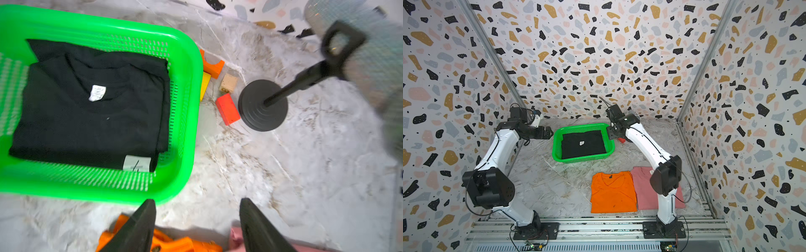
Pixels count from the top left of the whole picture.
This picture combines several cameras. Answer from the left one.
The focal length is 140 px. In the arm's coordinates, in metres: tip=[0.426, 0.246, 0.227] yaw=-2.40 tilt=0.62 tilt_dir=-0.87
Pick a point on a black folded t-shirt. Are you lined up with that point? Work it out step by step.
Black folded t-shirt: at (91, 113)
Going straight down, the gripper lands at: (196, 166)
Offset right in the image: about -0.210 m
Offset up in the image: about 0.097 m
Image right, in the arm's axes = (cos(yaw), sin(yaw)) = (cos(-2.40), sin(-2.40)) = (-0.737, -0.675)
Image up, in the arm's axes = (-sin(yaw), cos(yaw)) = (0.675, -0.737)
Move = offset right * image right + offset up * image up = -0.210 * (-0.737, -0.675) + 0.097 * (0.675, -0.737) = (0.220, 0.070) m
New position = tip + move = (0.426, 0.246) + (0.220, 0.070) = (0.646, 0.316) m
Distance to move = sqrt(0.220^2 + 0.070^2) = 0.231 m
Lined up (within 0.02 m)? 0.231 >= 0.02, so no
